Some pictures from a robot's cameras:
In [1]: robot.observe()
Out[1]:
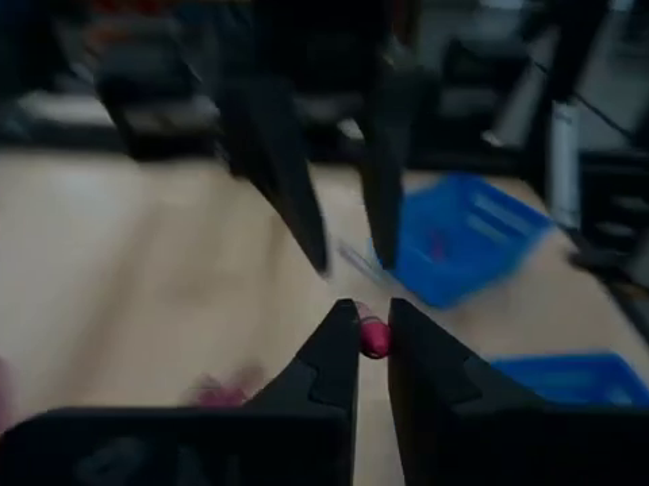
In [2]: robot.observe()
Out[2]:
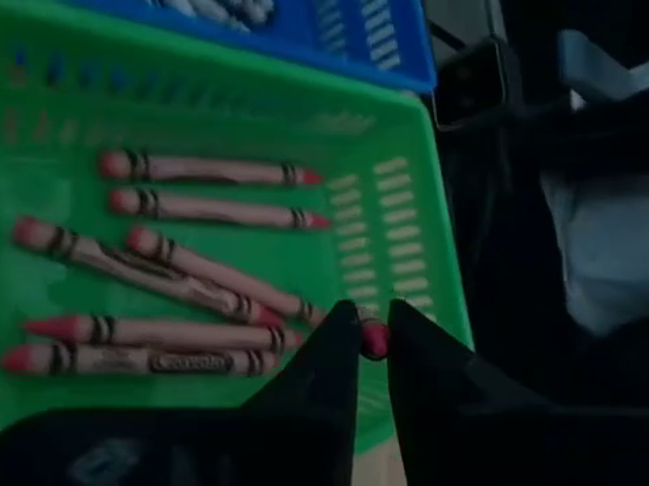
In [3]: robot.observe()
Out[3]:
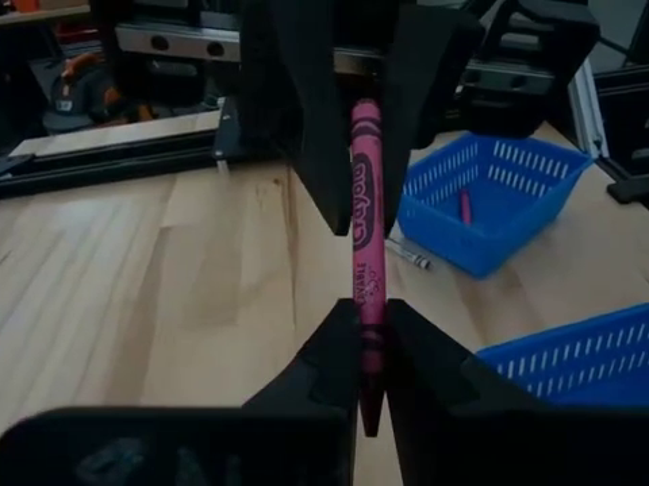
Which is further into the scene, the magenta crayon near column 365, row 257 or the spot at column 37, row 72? spot at column 37, row 72
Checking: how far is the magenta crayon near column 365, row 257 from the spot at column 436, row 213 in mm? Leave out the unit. 246
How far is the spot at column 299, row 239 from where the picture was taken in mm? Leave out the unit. 423
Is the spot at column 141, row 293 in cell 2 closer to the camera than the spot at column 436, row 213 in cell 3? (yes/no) Yes.
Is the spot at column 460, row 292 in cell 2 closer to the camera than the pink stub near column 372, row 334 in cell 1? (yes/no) No.
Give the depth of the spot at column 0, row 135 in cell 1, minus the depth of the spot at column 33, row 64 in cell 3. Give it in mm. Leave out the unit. -2113
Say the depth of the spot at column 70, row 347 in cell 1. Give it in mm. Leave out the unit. 338
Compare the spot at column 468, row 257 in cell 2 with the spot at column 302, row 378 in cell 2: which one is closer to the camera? spot at column 302, row 378 in cell 2
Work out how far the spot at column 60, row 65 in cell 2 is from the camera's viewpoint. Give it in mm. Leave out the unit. 103
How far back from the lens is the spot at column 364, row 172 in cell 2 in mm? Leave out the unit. 190
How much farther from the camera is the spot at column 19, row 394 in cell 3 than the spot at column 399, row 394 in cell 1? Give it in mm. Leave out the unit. 237
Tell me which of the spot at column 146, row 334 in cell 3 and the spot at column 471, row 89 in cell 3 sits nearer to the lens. spot at column 471, row 89 in cell 3
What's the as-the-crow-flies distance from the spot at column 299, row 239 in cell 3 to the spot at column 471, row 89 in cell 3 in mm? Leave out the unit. 260
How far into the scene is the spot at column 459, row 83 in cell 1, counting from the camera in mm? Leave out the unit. 207
